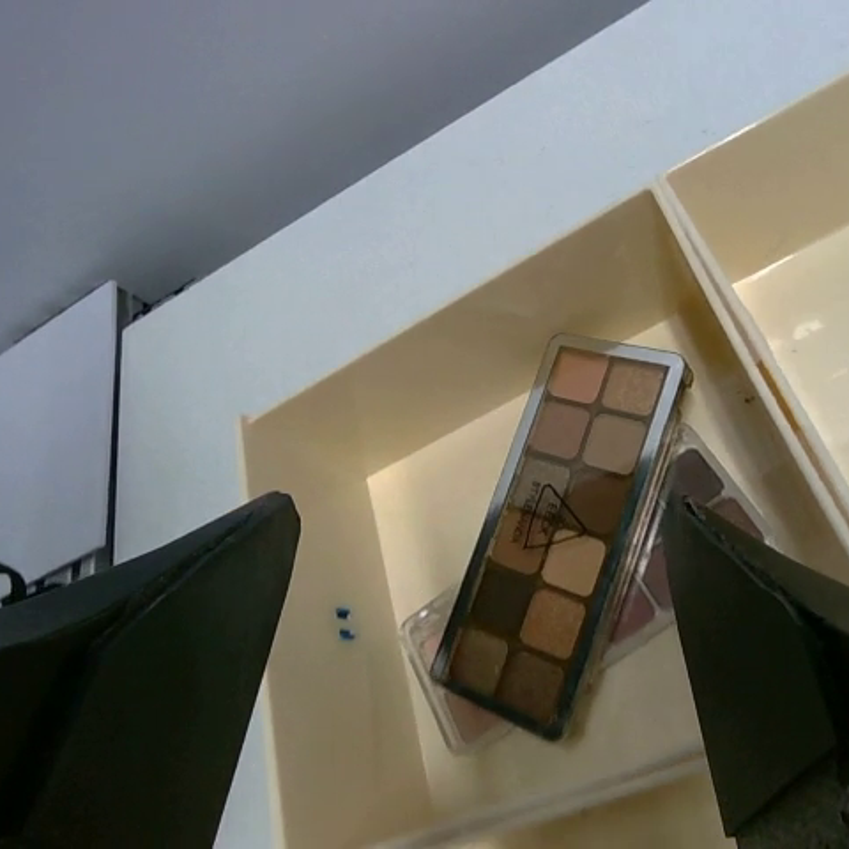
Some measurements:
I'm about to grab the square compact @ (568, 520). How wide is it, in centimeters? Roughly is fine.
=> 5
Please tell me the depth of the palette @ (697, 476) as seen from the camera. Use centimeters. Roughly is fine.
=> 23
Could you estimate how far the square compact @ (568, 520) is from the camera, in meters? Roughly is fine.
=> 0.23
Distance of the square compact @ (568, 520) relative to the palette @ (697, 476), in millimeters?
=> 46
